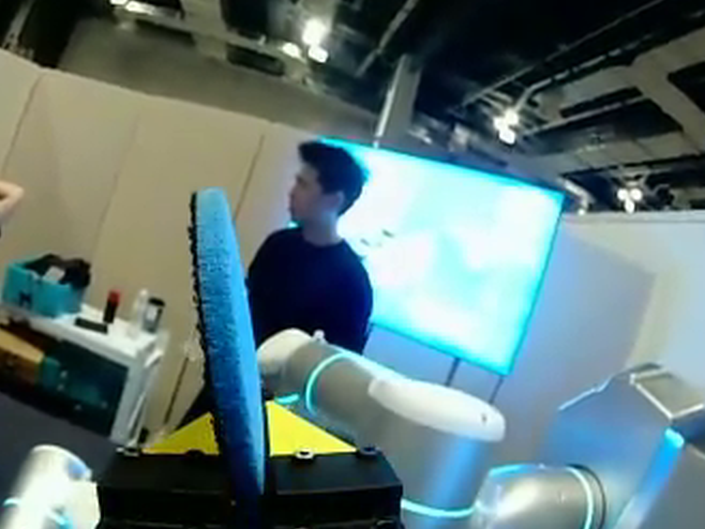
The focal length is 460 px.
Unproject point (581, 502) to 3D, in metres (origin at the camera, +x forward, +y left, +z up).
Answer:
(0.390, -0.257, -0.249)

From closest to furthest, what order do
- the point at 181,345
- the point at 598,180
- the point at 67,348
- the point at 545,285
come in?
1. the point at 67,348
2. the point at 181,345
3. the point at 545,285
4. the point at 598,180

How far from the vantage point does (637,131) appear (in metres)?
5.418

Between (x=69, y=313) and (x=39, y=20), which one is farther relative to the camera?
(x=39, y=20)

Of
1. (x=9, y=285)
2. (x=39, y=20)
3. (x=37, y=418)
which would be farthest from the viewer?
(x=39, y=20)

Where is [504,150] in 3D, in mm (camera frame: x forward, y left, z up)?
(6815, -2487, 1731)

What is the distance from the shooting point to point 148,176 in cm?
220.2

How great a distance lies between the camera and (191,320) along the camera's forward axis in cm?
217.5

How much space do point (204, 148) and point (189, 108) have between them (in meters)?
0.261

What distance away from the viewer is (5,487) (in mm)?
591

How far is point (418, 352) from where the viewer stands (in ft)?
7.441

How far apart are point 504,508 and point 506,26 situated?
210.27 inches

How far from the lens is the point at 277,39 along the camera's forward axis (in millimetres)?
5871

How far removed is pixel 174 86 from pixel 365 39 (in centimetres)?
303.7

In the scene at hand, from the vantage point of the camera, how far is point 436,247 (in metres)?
1.652

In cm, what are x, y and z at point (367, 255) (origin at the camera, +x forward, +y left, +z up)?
(176.7, -5.9, 3.3)

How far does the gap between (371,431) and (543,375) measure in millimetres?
2282

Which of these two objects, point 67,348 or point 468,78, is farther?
point 468,78

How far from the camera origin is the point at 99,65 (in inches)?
230.65

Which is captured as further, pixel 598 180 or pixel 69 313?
pixel 598 180

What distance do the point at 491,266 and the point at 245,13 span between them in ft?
17.939

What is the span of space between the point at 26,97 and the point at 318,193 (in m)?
2.171

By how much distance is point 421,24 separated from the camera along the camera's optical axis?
4898 millimetres
